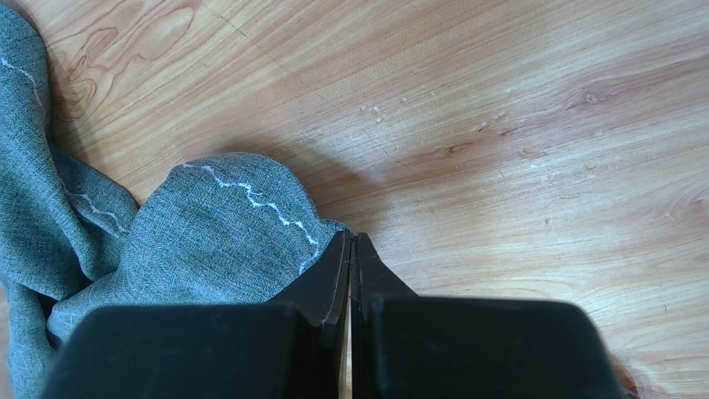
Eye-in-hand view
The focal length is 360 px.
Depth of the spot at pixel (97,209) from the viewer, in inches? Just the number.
8.9
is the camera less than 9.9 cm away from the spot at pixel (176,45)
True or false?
False.
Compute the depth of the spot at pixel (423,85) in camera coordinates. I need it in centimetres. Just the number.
14.9
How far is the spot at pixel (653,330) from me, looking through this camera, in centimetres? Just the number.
15.4
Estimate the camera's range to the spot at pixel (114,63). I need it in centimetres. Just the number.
19.6
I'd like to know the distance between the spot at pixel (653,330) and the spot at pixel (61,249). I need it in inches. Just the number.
13.5
